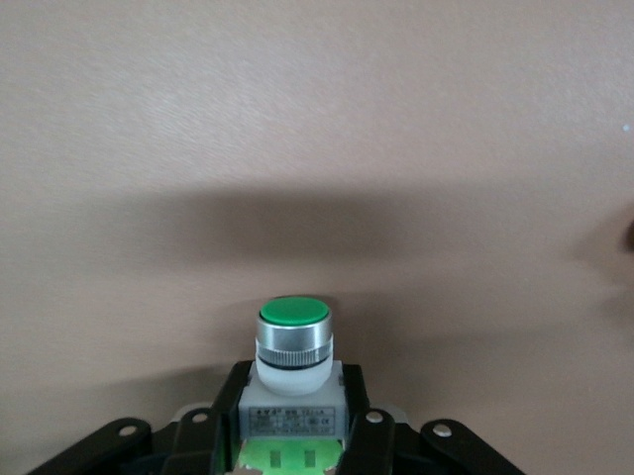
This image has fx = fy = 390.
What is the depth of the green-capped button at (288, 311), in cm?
13.8
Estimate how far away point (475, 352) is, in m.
0.167
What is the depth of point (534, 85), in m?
0.146
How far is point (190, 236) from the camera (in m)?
0.143
